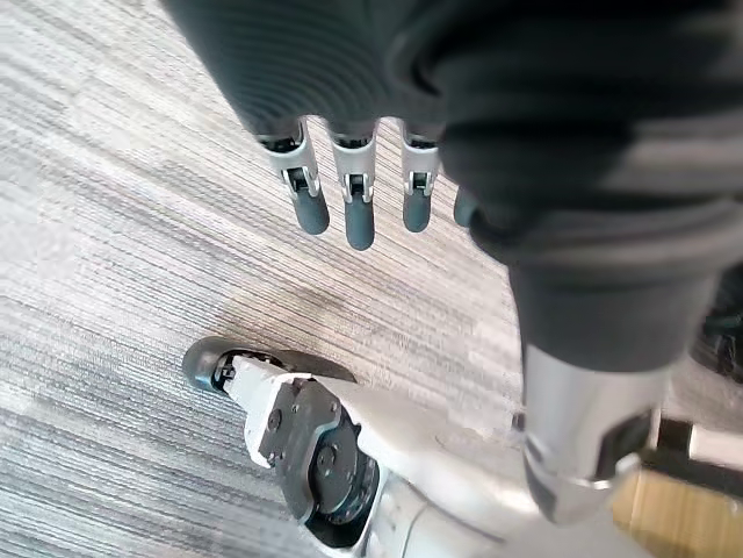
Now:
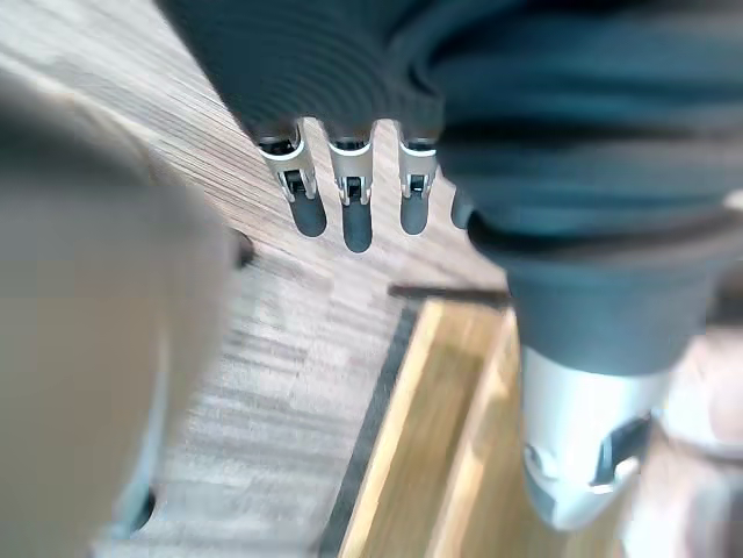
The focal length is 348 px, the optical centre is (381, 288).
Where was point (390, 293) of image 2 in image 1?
[513, 426]
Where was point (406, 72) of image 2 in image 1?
on the gripper
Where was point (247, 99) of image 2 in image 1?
on the gripper
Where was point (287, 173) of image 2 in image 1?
on the gripper
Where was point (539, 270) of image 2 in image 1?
on the gripper
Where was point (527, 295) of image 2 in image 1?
on the gripper
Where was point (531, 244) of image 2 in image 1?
on the gripper
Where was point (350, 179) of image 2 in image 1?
on the gripper
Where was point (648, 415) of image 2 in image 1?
on the gripper
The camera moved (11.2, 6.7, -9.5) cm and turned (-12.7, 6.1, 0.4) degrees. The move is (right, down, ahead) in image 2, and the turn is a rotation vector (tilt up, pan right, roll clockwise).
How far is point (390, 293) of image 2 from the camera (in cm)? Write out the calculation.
Same point in image 1: (513, 426)
Lens distortion: small
Without the rotation = (513, 426) rotated by (12.7, -6.1, -0.4) degrees = (466, 339)
Disparity in x = 466 - 390 = 76 px
Pixels from centre = 466 - 381 = 85 px
Depth = (focal length * move right - pixels from centre * move ahead) / disparity = (348 * 11.2 - 85 * (-9.5)) / 76 = (3897.6 - (-807.5)) / 76 = 4705.1 / 76 = 61.9 cm
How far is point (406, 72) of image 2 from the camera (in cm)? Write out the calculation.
Same point in image 1: it moves with the camera, so can't triangulate
Depth by eye: about 5.7 cm
